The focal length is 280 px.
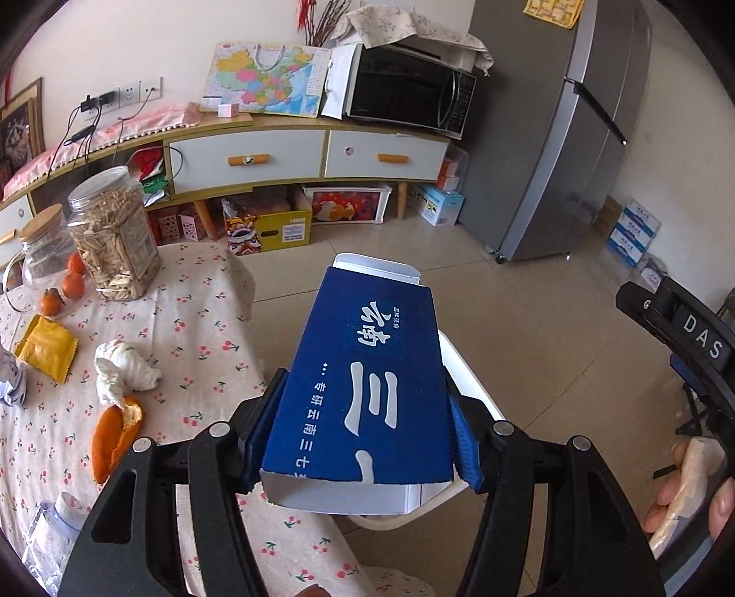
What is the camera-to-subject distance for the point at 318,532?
0.531ft

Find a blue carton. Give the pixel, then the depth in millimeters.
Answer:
(362, 381), 97 millimeters

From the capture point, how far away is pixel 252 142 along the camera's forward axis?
26.72 inches

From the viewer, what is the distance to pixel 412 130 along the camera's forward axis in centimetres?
86.5

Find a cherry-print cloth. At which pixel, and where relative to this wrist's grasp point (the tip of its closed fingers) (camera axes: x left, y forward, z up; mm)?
(192, 322), offset (188, 144, 15)

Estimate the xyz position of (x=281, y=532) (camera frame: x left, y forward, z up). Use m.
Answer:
(0.061, 0.155, -0.173)

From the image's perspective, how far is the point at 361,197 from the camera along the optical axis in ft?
3.37

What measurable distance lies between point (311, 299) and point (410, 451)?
2.340 feet

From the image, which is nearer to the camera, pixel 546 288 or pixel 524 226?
pixel 524 226

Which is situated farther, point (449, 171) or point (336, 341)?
point (449, 171)

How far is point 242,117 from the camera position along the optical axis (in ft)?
2.15

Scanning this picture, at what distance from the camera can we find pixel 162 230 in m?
0.82

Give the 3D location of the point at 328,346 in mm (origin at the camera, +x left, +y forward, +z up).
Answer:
(13, 105, -16)

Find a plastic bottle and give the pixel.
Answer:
(54, 532)

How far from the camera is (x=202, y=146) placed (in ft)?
2.01

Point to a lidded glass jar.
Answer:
(46, 248)

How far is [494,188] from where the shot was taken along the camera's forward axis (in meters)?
1.00

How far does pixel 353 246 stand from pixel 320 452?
939 millimetres

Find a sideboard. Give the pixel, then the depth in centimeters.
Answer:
(276, 152), 73.6 centimeters

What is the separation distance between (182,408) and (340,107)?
33.60 inches

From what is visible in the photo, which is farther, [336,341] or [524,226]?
[524,226]

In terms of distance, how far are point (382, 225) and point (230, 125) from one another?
70.4 cm

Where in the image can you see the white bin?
(464, 381)
